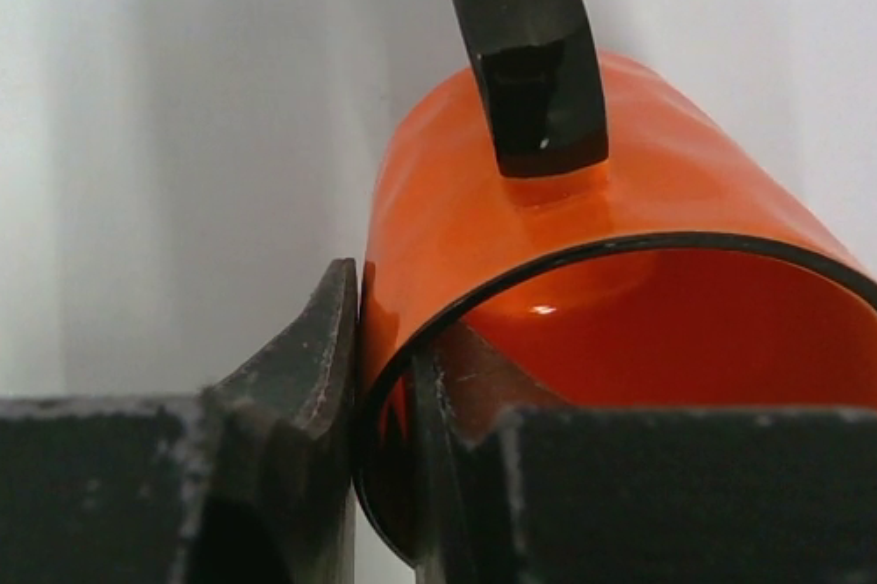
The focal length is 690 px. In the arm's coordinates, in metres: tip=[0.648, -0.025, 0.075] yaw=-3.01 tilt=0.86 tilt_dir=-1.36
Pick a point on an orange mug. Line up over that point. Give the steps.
Orange mug: at (591, 230)
Spot straight below the gripper: (383, 276)
Error right in the picture ~ 0.034 m
Error up in the picture ~ 0.014 m
Picture right, in the arm's axes = (cos(yaw), sin(yaw)) = (cos(-3.01), sin(-3.01)) = (-0.991, -0.131)
Picture up, in the arm's axes = (-sin(yaw), cos(yaw)) = (0.131, -0.991)
Move = error right * picture right + error up * picture up = 0.034 * (-0.991, -0.131) + 0.014 * (0.131, -0.991) = (-0.032, -0.018) m
Target = tip + move = (0.648, -0.025) + (-0.032, -0.018) = (0.616, -0.043) m
Distance to move = sqrt((-0.032)**2 + (-0.018)**2) = 0.037 m
Lined up already (within 0.02 m)? 0.037 >= 0.02, so no
